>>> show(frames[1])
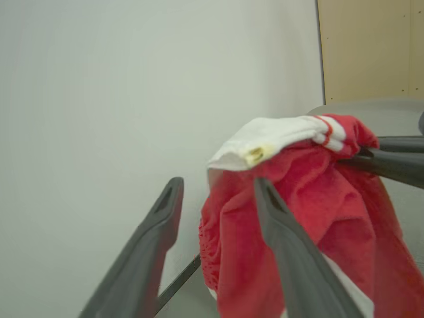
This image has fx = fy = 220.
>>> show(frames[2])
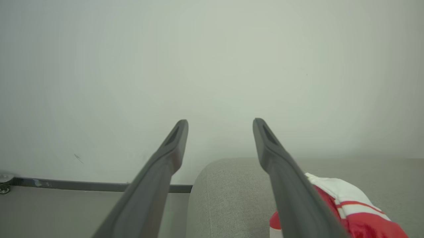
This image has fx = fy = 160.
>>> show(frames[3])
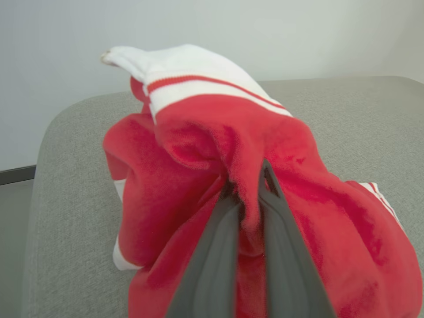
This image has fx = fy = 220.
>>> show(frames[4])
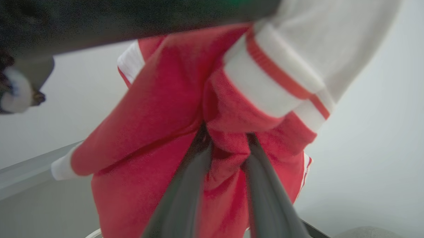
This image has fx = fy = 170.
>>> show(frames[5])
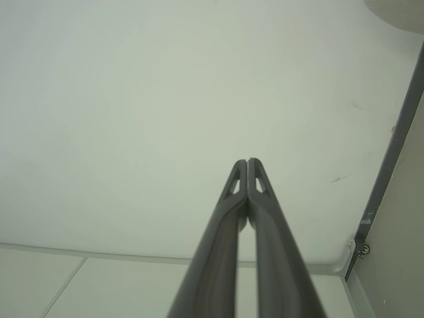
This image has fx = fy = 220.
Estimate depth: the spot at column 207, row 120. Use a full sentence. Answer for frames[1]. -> The image puts the spot at column 207, row 120 at a depth of 87.9 centimeters.
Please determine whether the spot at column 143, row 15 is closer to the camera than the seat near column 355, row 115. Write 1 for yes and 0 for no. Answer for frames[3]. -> 0
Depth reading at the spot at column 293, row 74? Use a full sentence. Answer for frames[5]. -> The spot at column 293, row 74 is at a depth of 65.0 centimeters.
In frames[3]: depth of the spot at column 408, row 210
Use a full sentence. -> The spot at column 408, row 210 is at a depth of 21.9 centimeters.
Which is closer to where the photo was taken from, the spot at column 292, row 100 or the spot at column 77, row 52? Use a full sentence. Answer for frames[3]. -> Of the spot at column 292, row 100 and the spot at column 77, row 52, nearest the camera position is the spot at column 292, row 100.
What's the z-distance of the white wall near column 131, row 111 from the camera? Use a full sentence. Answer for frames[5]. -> The camera sees the white wall near column 131, row 111 at a depth of 76.1 centimeters.
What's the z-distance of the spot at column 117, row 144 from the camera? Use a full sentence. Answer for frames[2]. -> Along the camera's viewing axis, the spot at column 117, row 144 is 69.0 centimeters out.
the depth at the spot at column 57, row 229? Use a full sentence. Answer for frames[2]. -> From the lens, the spot at column 57, row 229 is about 59.4 centimeters away.
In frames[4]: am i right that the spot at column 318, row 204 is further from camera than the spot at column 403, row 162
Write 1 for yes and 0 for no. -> 1
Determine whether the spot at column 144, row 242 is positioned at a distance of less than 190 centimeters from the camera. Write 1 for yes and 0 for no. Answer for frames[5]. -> 1
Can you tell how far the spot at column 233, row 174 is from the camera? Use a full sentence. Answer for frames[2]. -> The spot at column 233, row 174 lies at roughly 43.9 centimeters from the camera.
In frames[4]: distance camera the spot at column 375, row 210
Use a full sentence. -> The spot at column 375, row 210 sits 54.5 centimeters from the camera.
